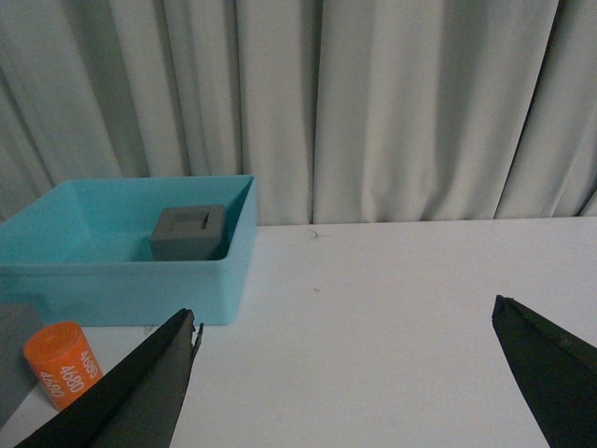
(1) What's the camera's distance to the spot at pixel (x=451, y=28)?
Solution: Looks like 20 inches.
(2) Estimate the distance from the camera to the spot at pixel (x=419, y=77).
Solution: The spot at pixel (x=419, y=77) sits about 21 inches away.
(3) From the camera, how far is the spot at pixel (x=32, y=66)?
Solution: 20 inches, roughly.
